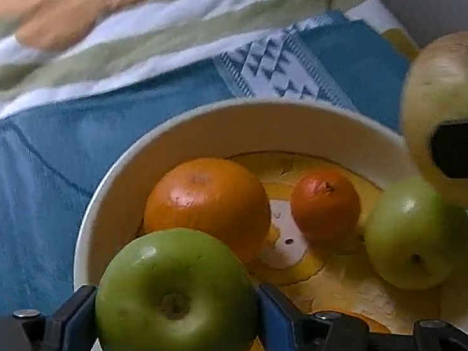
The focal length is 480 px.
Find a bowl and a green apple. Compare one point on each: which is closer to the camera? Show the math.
Bowl: pixel (351, 140), depth ≈ 26.1 cm
Green apple: pixel (178, 302), depth ≈ 12.3 cm
Compare the depths: 12.3 < 26.1
Closer: green apple
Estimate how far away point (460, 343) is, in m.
0.085
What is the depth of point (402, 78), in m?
0.318
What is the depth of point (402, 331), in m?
0.208
